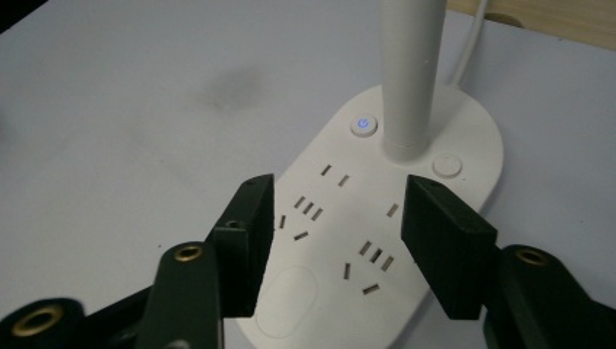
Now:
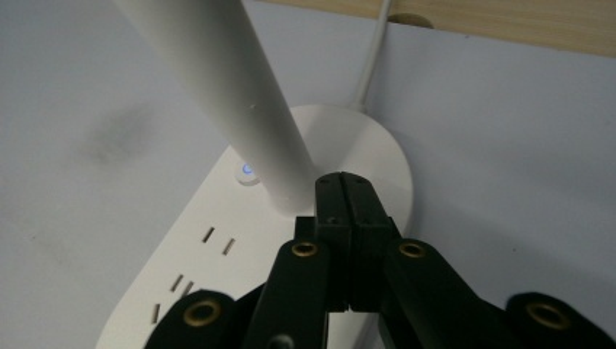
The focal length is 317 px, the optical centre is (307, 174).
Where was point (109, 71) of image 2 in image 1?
[222, 35]
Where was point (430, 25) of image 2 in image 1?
[521, 25]
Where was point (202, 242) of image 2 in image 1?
[321, 175]
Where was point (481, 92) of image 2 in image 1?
[568, 89]
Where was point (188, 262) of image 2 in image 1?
[308, 188]
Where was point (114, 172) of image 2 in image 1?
[228, 118]
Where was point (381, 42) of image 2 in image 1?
[476, 36]
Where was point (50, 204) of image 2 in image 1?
[173, 137]
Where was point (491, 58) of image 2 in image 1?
[582, 60]
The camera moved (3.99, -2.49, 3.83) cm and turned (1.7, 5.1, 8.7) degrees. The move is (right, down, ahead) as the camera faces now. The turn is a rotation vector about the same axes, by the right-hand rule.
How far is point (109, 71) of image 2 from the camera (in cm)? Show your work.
Match in image 1: (222, 35)
Lens distortion: small
Corrected for the turn = (222, 35) rotated by (-1.7, -5.1, -8.7) degrees = (172, 59)
Parallax in x = 172 - 109 = 63 px
Pixels from centre = 172 - 307 = -135 px
Depth = (focal length · move right - pixels from centre · move ahead) / parallax = (317 · 3.99 - (-135) · 3.83) / 63 = (1264.83 - (-517.05)) / 63 = 1781.88 / 63 = 28.3 cm
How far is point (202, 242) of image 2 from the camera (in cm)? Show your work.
Match in image 1: (321, 175)
Lens distortion: small
Corrected for the turn = (321, 175) rotated by (-1.7, -5.1, -8.7) degrees = (294, 184)
Parallax in x = 294 - 202 = 92 px
Pixels from centre = 294 - 307 = -13 px
Depth = (focal length · move right - pixels from centre · move ahead) / parallax = (317 · 3.99 - (-13) · 3.83) / 92 = (1264.83 - (-49.79)) / 92 = 1314.62 / 92 = 14.3 cm
